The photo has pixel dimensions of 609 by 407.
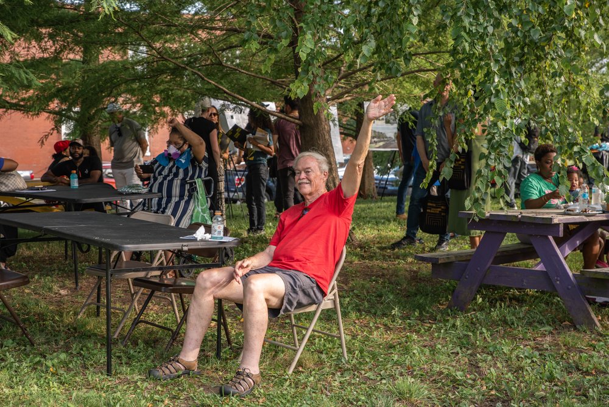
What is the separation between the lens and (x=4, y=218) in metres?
4.54

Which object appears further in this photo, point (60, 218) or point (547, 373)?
point (60, 218)

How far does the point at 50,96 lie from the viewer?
7.50 meters

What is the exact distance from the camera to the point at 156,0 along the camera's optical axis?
252 inches

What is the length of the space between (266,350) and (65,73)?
459 cm

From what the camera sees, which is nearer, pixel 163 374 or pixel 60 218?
pixel 163 374

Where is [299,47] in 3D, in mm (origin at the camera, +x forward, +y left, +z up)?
(4031, 31, 921)

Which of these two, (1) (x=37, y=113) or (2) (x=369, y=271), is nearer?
(2) (x=369, y=271)

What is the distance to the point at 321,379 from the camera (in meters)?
3.95

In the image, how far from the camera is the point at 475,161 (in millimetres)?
6473

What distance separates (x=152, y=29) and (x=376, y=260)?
11.2ft

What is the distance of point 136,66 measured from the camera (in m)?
7.36

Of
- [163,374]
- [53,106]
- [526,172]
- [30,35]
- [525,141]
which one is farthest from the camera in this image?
[526,172]

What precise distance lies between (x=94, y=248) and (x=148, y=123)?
6.18ft

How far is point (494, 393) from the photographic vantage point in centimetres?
370

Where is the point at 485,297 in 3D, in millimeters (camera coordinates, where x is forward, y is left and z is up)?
(5738, -1529, -792)

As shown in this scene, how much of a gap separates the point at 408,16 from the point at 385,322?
2.27m

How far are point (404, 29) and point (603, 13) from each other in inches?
73.4

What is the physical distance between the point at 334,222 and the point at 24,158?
29694 mm

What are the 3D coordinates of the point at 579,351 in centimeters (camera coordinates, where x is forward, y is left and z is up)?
(434, -176, -95)

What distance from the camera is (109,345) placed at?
3920 millimetres

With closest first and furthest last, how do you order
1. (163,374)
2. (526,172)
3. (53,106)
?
(163,374), (53,106), (526,172)

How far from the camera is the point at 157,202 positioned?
6785 mm
